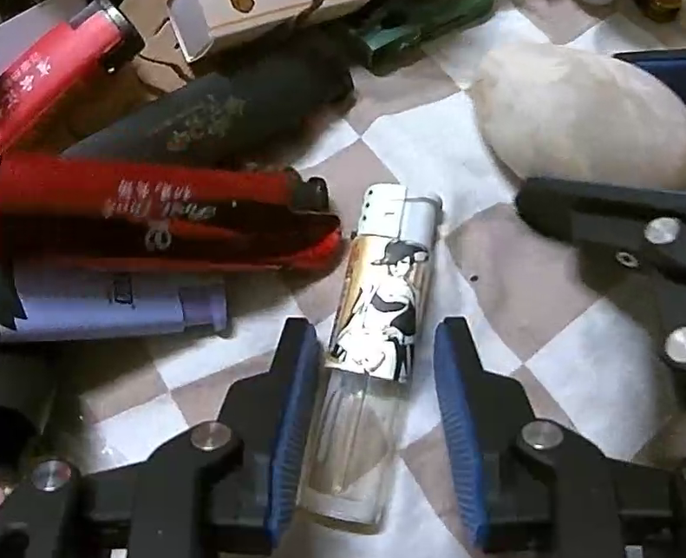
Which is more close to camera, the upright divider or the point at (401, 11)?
No upright divider in view, so I can't say.

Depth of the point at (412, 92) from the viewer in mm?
Roughly 143 mm.

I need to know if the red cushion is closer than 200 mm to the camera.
The camera can't see the red cushion from here.

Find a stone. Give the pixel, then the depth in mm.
(584, 118), 118 mm

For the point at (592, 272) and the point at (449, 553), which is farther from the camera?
I'd go with the point at (592, 272).

